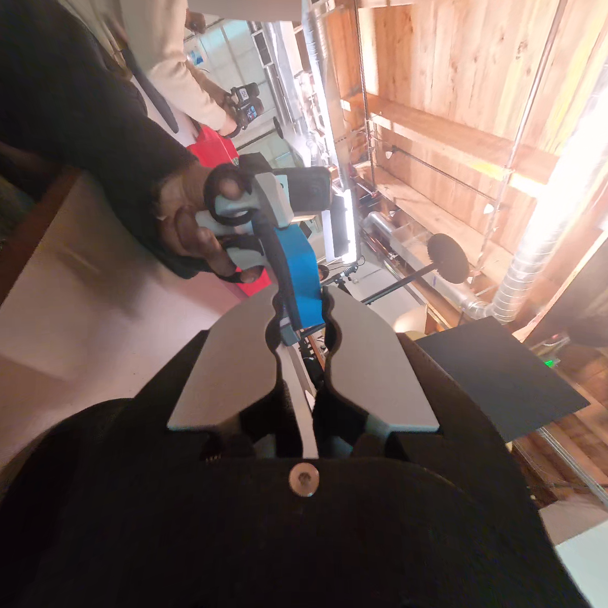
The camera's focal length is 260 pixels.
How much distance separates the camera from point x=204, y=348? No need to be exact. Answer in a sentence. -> In this image, the depth of point x=204, y=348 is roughly 9 cm.
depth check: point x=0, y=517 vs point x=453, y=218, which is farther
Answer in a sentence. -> For point x=0, y=517 versus point x=453, y=218, the deeper object is point x=453, y=218.
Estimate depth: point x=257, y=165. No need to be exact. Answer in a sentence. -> The distance between the lens and point x=257, y=165 is 19 cm.
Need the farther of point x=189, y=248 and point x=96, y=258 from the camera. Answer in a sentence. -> Of point x=189, y=248 and point x=96, y=258, the one with the larger depth is point x=189, y=248.
